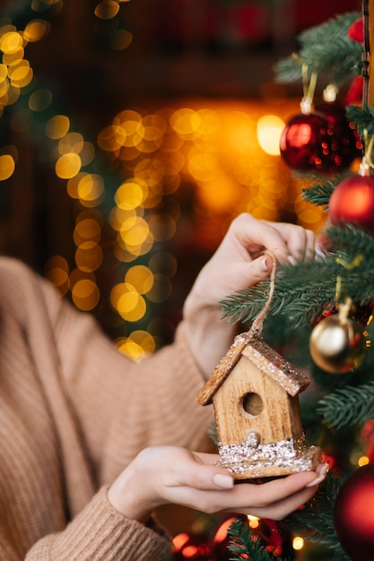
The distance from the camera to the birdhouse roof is eighty-three centimetres.
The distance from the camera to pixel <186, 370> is one hundred twenty-five centimetres.
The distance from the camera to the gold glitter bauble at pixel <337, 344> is seventy-nine centimetres.
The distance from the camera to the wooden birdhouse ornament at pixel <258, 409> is eighty-six centimetres.
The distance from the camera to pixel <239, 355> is eighty-five centimetres.
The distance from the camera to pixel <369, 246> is eighty-two centimetres.
